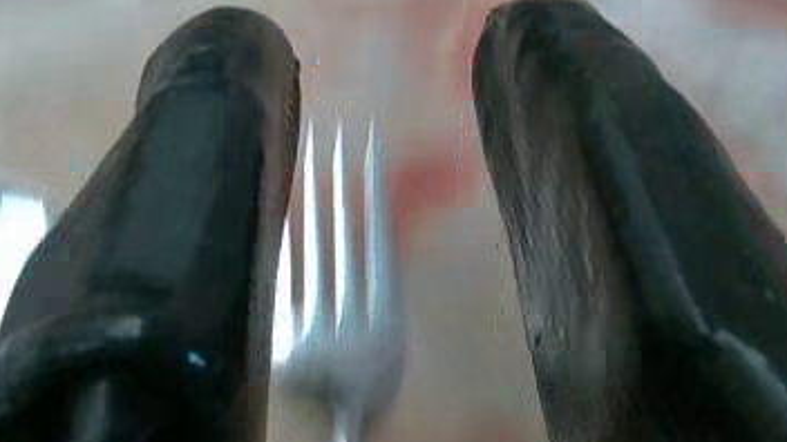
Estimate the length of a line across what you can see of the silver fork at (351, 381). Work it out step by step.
Physical size ≈ 2.0 cm
Edges: (280, 381), (399, 381)
Size in the image = 399 − 280 = 119 px
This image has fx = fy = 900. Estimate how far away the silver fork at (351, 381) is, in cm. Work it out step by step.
Depth = focal length × physical size ÷ size in the image = 900 × 2.0 ÷ 119 = 15.1 cm
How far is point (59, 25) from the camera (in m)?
0.232
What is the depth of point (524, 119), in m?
0.085
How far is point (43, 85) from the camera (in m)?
0.213
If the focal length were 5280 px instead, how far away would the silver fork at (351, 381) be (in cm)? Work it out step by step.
Depth = focal length × physical size ÷ size in the image = 5280 × 2.0 ÷ 119 = 88.7 cm
